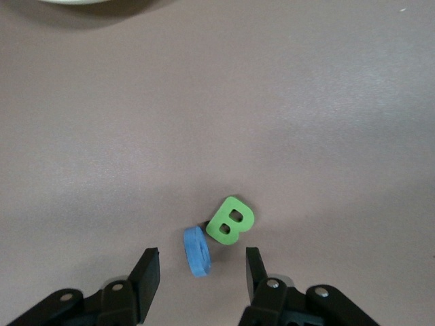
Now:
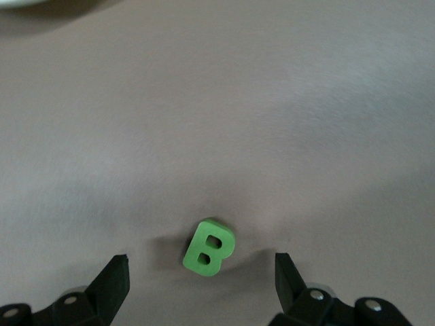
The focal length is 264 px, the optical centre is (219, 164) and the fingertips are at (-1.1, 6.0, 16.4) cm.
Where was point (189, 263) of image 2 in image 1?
[212, 230]
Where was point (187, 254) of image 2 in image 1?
[210, 223]
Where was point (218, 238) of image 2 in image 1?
[240, 212]
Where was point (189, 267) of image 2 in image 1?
[211, 235]
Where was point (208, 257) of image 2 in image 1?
[228, 228]
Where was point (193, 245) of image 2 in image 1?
[217, 215]
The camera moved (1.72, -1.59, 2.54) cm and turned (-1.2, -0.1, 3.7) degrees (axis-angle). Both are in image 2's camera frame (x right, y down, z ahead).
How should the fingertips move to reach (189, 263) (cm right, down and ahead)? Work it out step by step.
Same point in image 1: (212, 230)
Lens distortion: small
Without the rotation = (212, 230) rotated by (1.2, 0.1, -3.7) degrees = (217, 224)
Parallax in y = 224 - 263 = -39 px
Pixels from centre = 224 - 164 = 60 px
Depth = (focal length * move down - pixels from centre * move ahead) / parallax = (264 * (-1.59) - 60 * 2.54) / (-39) = (-419.76 - 152.4) / (-39) = -572.16 / (-39) = 14.7 cm
Right of the camera = (x - centre x) * depth / focal length = (189 - 219) * 14.7 / 264 = -1.7 cm
Down from the camera = (y - centre y) * depth / focal length = (263 - 164) * 14.7 / 264 = 5.5 cm
Offset = (right, down, depth) - fingertips = (-1.7, 5.5, 14.7) - (-1.1, 6.0, 16.4) = (-0.6, -0.5, -1.7) cm
If I closed now, would that point be between the fingertips? yes
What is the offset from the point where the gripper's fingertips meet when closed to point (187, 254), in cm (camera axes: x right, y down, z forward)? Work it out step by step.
Same point in image 1: (210, 223)
Lens distortion: small
Without the rotation = (210, 223) rotated by (1.2, 0.1, -3.7) degrees = (214, 218)
Parallax in y = 218 - 254 = -36 px
Pixels from centre = 218 - 164 = 54 px
Depth = (focal length * move down - pixels from centre * move ahead) / parallax = (264 * (-1.59) - 54 * 2.54) / (-36) = (-419.76 - 137.16) / (-36) = -556.92 / (-36) = 15.5 cm
Right of the camera = (x - centre x) * depth / focal length = (187 - 219) * 15.5 / 264 = -1.9 cm
Down from the camera = (y - centre y) * depth / focal length = (254 - 164) * 15.5 / 264 = 5.3 cm
Offset = (right, down, depth) - fingertips = (-1.9, 5.3, 15.5) - (-1.1, 6.0, 16.4) = (-0.8, -0.7, -0.9) cm
If I closed now, would that point be between the fingertips? yes
